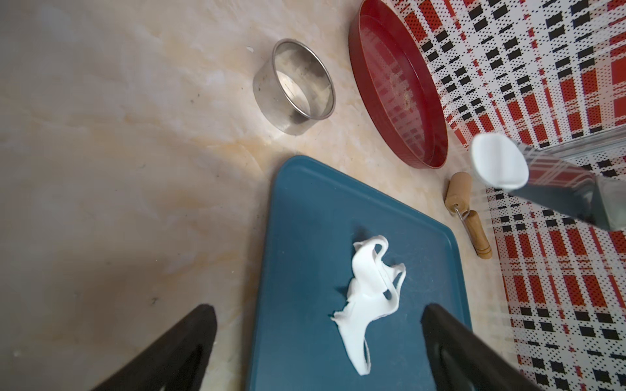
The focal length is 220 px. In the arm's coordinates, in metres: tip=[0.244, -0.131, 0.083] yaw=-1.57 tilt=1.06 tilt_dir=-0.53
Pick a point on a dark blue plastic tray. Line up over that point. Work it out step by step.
Dark blue plastic tray: pixel (327, 210)
Where the gripper would land: (244, 306)
Gap right in the image ≈ 0.070 m
Gap up in the image ≈ 0.075 m
Image right, in the arm's axes = (cos(yaw), sin(yaw)) = (cos(-1.57), sin(-1.57)) = (0.001, -1.000)
Image up, in the arm's axes = (-sin(yaw), cos(yaw)) = (1.000, 0.001)
Move = gap right * image right + gap up * image up = 0.070 * (0.001, -1.000) + 0.075 * (1.000, 0.001) = (0.075, -0.070) m
Goal = tip + move = (0.244, -0.131) + (0.075, -0.070) = (0.319, -0.201) m
Length of the move = sqrt(0.075^2 + (-0.070)^2) = 0.103 m
Lined up to begin with (within 0.02 m)? 0.103 >= 0.02, so no
